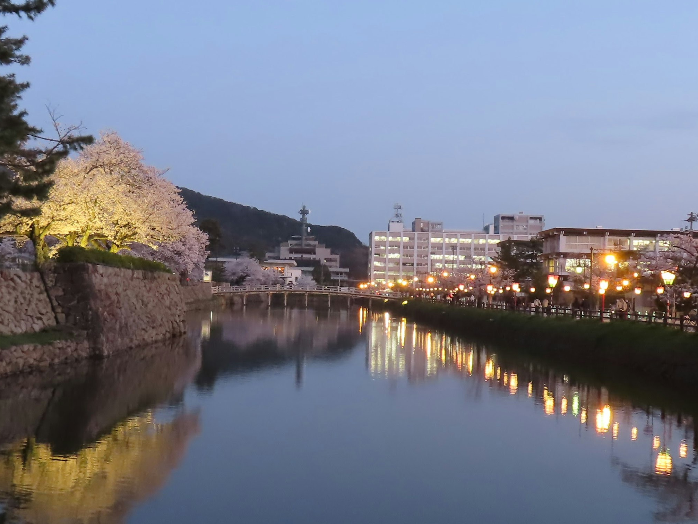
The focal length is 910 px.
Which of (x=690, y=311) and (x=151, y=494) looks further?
(x=690, y=311)

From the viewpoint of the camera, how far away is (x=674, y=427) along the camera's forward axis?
16668 millimetres

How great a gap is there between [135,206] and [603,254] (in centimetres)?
2968

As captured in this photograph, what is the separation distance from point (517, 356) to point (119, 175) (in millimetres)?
16607

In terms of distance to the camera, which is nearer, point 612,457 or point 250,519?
point 250,519

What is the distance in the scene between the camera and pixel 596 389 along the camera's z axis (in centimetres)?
2311

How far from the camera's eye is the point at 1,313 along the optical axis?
2055 centimetres

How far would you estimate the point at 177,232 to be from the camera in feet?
129

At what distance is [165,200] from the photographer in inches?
1521

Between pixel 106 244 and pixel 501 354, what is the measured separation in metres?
16.0

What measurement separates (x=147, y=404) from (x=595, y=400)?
1013 centimetres

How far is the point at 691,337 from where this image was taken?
26.3 meters

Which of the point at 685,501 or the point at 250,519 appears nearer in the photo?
the point at 250,519

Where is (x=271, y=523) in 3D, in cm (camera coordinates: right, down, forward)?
(-77, 257, 880)

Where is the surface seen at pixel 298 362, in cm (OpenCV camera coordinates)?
(-166, 326, 2919)

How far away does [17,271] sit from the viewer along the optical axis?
22492 millimetres

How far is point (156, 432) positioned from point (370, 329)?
44651mm

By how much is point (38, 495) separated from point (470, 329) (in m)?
45.3

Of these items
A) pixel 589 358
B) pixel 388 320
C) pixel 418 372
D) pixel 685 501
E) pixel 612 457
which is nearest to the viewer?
pixel 685 501

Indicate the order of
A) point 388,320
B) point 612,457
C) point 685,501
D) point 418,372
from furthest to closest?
point 388,320 → point 418,372 → point 612,457 → point 685,501

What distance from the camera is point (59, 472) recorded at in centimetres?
1027

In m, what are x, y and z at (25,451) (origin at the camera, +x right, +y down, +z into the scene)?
(-4.17, 2.44, 11.34)

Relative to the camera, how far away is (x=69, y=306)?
981 inches
